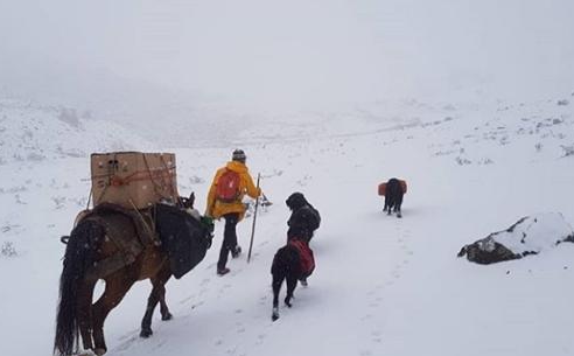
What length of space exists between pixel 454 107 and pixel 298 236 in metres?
77.5

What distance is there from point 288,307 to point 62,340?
2711 millimetres

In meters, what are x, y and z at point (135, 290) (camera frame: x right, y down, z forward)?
(-2.74, 2.03, 7.77)

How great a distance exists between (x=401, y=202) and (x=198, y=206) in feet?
23.3

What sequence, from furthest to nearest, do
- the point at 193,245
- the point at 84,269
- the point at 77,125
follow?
the point at 77,125 > the point at 193,245 > the point at 84,269

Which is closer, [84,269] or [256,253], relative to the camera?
[84,269]

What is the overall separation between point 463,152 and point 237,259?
12.5 meters

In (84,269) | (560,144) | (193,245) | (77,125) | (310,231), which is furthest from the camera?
(77,125)

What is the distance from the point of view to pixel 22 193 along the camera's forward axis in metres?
16.1

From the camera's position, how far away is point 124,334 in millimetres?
5950

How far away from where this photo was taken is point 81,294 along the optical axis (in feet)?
15.0

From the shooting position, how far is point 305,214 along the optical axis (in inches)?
291

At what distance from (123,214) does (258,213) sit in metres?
7.42

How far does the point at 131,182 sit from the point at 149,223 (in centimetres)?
56

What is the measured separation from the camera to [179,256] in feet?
18.0

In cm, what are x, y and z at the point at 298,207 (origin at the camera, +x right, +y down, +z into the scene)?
(20, 55, 810)

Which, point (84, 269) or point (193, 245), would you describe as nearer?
point (84, 269)

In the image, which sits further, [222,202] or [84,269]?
[222,202]

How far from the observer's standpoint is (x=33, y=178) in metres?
19.9

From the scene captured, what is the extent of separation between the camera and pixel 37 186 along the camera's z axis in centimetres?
1781

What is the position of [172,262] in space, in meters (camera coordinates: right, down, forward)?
(-1.46, 1.07, 5.47)

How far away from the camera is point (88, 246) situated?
179 inches

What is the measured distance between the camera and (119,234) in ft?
16.0
